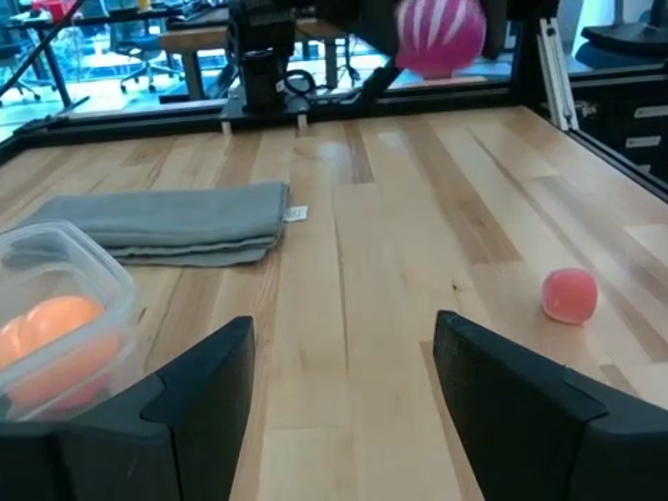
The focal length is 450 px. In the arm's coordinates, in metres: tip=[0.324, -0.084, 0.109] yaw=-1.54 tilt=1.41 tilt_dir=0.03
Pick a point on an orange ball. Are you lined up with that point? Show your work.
Orange ball: at (56, 343)
Spot straight below the gripper: below the image
Gap right in the image ≈ -0.106 m
Gap up in the image ≈ 0.047 m
Image right, in the arm's axes = (cos(yaw), sin(yaw)) = (cos(-1.54), sin(-1.54)) = (0.031, -1.000)
Image up, in the arm's axes = (-sin(yaw), cos(yaw)) = (1.000, 0.031)
Move = gap right · image right + gap up · image up = -0.106 · (0.031, -1.000) + 0.047 · (1.000, 0.031) = (0.044, 0.107) m
Target = tip + move = (0.324, -0.084) + (0.044, 0.107) = (0.368, 0.023) m
Length of the move = √(0.044² + 0.107²) = 0.116 m
Lined up (within 0.02 m)? 0.116 ≥ 0.02, so no
